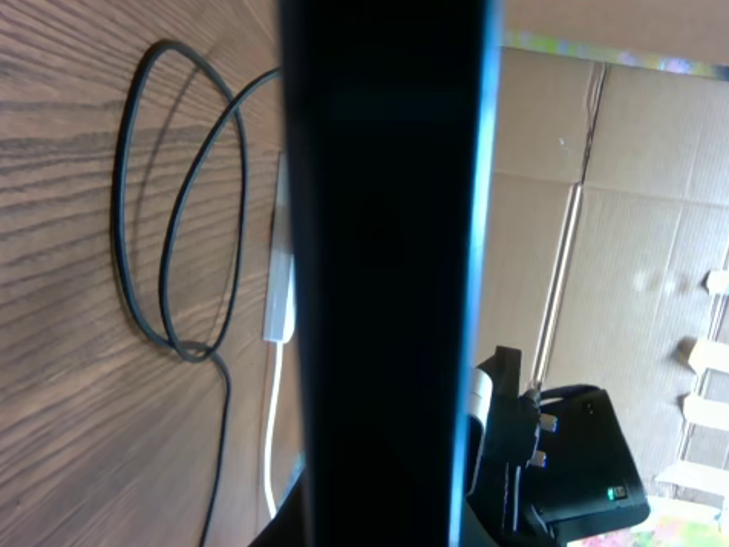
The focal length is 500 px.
Query: From this vantage point, how far off is the point at [538, 66]?
A. 840 millimeters B. 1281 millimeters C. 1955 millimeters D. 550 millimeters
Result: A. 840 millimeters
Query: what's the real distance the point at [538, 66] to the point at [166, 340]
A. 458 millimeters B. 267 millimeters C. 156 millimeters D. 786 millimeters
Result: D. 786 millimeters
Query: is the point at [106, 288] behind the point at [564, 233] depth-wise
A. No B. Yes
Result: A. No
Query: How far off is the point at [111, 322] from whoever took this picture?
A. 248 millimeters B. 144 millimeters C. 426 millimeters
Result: A. 248 millimeters
Query: Please compute the straight-line distance between the point at [651, 160] and the point at [564, 233].
A. 195 millimeters B. 714 millimeters C. 102 millimeters D. 373 millimeters
Result: A. 195 millimeters
Query: How far from the camera would you say the point at [651, 160] is?
A. 851 millimeters B. 1220 millimeters
Result: A. 851 millimeters
